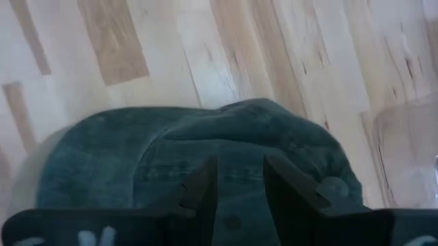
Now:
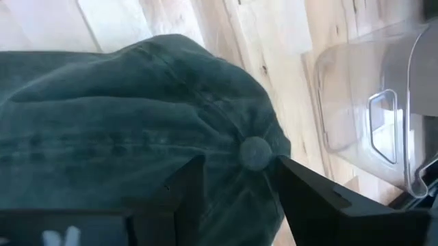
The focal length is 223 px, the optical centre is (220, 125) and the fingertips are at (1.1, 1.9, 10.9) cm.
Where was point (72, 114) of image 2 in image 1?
[202, 149]
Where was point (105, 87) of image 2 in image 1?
[223, 132]
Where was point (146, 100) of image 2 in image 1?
[249, 143]
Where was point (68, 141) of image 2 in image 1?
[199, 167]
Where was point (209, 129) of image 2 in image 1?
[295, 168]
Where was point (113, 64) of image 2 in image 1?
[229, 119]
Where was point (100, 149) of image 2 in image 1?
[218, 176]
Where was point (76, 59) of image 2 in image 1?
[191, 112]
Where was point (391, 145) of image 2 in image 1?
out of view
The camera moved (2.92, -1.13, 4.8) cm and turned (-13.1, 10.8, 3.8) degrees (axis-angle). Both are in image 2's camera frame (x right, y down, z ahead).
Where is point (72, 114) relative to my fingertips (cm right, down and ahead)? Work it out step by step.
Same point in image 1: (202, 149)
Lens distortion: small
With the camera's turn undone = (202, 149) rotated by (13.1, -10.8, -3.8) degrees = (158, 100)
Disparity in x = 158 - 72 = 86 px
Pixels from centre = 158 - 220 = -62 px
Depth = (focal length × move right - pixels from centre × move ahead) / disparity = (223 × 2.92 - (-62) × 4.8) / 86 = (651.16 - (-297.6)) / 86 = 948.76 / 86 = 11.0 cm
Right of the camera = (x - centre x) × depth / focal length = (72 - 220) × 11.0 / 223 = -7.3 cm
Down from the camera = (y - centre y) × depth / focal length = (114 - 125) × 11.0 / 223 = -0.5 cm
Offset = (right, down, depth) - fingertips = (-7.3, -0.5, 11.0) - (1.1, 1.9, 10.9) = (-8.4, -2.4, 0.1) cm
Is that point where the fingertips would close? no
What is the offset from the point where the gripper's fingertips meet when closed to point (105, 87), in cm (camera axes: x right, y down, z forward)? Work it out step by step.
Same point in image 1: (223, 132)
Lens distortion: small
With the camera's turn undone = (223, 132) rotated by (13.1, -10.8, -3.8) degrees = (179, 81)
Disparity in x = 179 - 105 = 74 px
Pixels from centre = 179 - 220 = -41 px
Depth = (focal length × move right - pixels from centre × move ahead) / disparity = (223 × 2.92 - (-41) × 4.8) / 74 = (651.16 - (-196.8)) / 74 = 847.96 / 74 = 11.5 cm
Right of the camera = (x - centre x) × depth / focal length = (105 - 220) × 11.5 / 223 = -5.9 cm
Down from the camera = (y - centre y) × depth / focal length = (87 - 125) × 11.5 / 223 = -2.0 cm
Offset = (right, down, depth) - fingertips = (-5.9, -2.0, 11.5) - (1.1, 1.9, 10.9) = (-7.0, -3.9, 0.6) cm
Is that point where the fingertips would close? no
